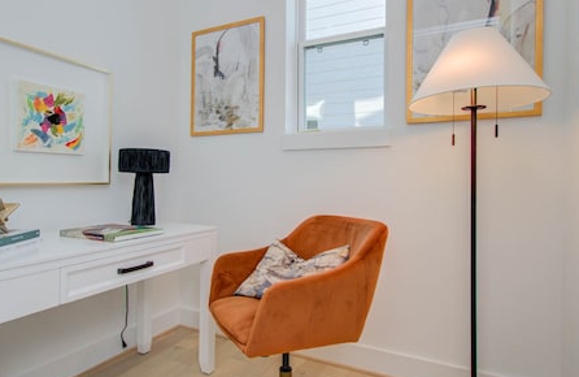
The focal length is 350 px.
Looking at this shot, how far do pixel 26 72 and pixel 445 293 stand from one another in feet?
7.36

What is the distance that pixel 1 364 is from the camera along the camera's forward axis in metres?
1.52

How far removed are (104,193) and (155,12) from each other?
1.23 meters

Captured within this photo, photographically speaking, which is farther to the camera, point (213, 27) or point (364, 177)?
point (213, 27)

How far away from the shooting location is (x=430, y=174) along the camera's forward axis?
1.80 m

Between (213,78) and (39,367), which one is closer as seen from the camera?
(39,367)

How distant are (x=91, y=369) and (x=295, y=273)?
4.19ft

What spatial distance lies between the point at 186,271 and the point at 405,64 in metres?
1.91

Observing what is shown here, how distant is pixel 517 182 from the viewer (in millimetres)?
1671

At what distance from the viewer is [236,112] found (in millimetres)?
2271

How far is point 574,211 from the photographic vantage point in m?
1.48

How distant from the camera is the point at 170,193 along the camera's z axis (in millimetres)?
2446

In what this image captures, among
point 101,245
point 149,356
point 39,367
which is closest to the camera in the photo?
point 101,245

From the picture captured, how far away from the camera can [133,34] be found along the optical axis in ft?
6.95

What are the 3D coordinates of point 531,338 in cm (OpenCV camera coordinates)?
(107, 66, 166)

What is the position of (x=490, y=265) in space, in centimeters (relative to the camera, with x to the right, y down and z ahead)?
(93, 36, 172)

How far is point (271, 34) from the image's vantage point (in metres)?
2.17

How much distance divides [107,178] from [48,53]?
691mm

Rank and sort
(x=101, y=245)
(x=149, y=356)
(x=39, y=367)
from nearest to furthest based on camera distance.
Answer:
(x=101, y=245)
(x=39, y=367)
(x=149, y=356)

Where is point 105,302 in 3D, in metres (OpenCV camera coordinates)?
(-1.06, 0.65, 2.01)

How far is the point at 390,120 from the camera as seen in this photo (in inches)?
74.4

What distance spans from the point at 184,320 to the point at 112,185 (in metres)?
1.08

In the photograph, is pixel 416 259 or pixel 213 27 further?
pixel 213 27
